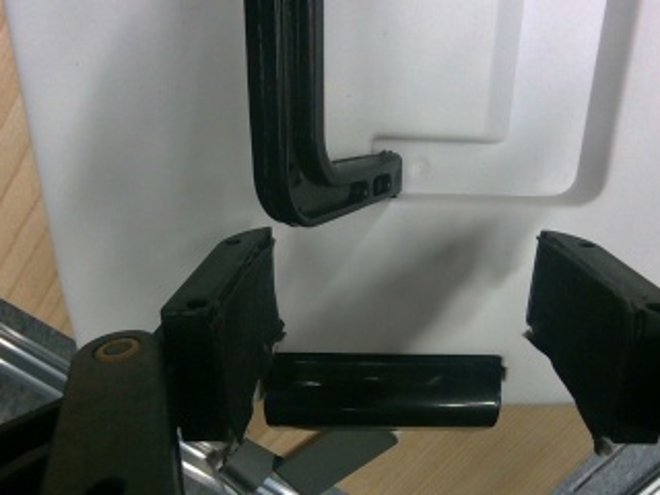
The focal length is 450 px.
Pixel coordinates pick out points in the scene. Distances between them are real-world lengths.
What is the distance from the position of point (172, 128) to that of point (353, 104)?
0.044 meters

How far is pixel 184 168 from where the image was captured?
0.114 metres

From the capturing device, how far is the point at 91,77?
10.8cm

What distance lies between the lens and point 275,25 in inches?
2.57

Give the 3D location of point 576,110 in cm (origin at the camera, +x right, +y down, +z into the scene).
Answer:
(6.2, -3.5, 10.9)

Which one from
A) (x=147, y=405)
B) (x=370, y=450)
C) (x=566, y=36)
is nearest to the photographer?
(x=147, y=405)

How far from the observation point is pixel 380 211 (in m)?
0.116

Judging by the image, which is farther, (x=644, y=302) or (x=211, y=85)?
(x=211, y=85)

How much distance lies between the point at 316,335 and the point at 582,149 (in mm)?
87

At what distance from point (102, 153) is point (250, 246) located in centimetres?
5.2

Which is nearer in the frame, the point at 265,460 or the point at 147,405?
the point at 147,405

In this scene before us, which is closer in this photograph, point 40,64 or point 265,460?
point 40,64

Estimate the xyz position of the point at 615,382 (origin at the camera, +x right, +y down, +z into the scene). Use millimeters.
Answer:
(46, 22, 68)

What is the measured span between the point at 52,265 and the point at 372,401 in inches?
4.39

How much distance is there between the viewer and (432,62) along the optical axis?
105 mm

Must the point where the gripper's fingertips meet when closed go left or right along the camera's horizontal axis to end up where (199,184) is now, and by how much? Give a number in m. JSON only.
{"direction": "left", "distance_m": 0.051}

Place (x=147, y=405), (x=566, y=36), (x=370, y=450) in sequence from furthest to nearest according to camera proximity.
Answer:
(x=370, y=450), (x=566, y=36), (x=147, y=405)

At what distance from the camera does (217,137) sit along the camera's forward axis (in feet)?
0.365

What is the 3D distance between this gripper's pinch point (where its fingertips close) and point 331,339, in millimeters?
30

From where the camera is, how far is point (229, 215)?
0.117m

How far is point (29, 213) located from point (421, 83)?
12.5 centimetres

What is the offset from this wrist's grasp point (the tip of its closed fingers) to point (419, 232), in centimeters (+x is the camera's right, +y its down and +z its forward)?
(0.6, -1.2, 0.5)

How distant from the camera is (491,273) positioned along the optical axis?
119 millimetres

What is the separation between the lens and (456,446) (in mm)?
167

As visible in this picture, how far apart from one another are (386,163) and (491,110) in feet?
0.102

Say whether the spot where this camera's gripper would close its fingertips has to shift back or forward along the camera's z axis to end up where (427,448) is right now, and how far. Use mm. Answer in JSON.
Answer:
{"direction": "forward", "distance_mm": 55}

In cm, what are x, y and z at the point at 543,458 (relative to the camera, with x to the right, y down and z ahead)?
(8.3, 8.2, 16.7)
